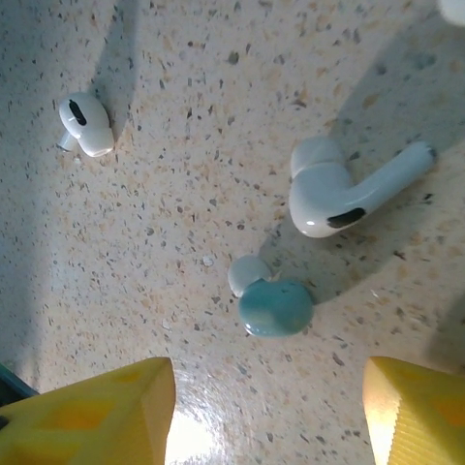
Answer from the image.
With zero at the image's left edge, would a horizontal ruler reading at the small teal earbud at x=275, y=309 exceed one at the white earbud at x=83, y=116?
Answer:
Yes
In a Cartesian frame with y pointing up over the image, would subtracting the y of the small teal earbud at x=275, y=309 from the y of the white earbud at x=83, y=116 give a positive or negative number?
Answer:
Positive
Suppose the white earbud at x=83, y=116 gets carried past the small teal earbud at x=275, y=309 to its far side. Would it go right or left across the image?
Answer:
Right
